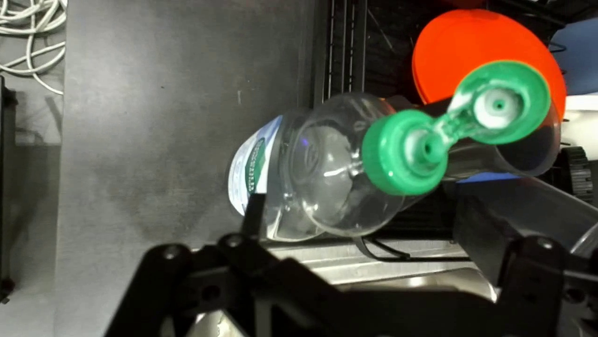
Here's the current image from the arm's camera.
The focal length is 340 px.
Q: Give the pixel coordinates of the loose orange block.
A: Not visible
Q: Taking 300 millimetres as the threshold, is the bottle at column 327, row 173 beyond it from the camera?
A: Nope
